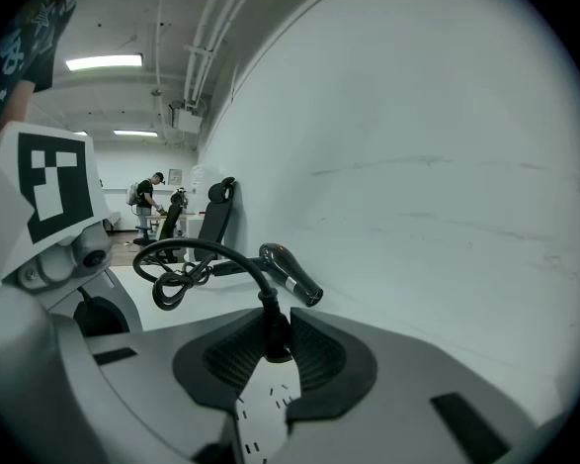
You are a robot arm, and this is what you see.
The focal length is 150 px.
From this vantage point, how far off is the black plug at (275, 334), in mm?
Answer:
The camera is 97 mm from the black plug at (275, 334).
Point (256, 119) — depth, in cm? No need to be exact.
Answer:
I'd say 75 cm.
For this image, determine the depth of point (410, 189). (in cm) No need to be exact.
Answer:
Around 24 cm.
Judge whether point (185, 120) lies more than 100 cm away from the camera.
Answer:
Yes.
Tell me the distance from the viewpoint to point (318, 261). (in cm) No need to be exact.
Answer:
Estimated at 42 cm.
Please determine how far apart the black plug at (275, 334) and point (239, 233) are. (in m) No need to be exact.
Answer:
approx 0.87 m
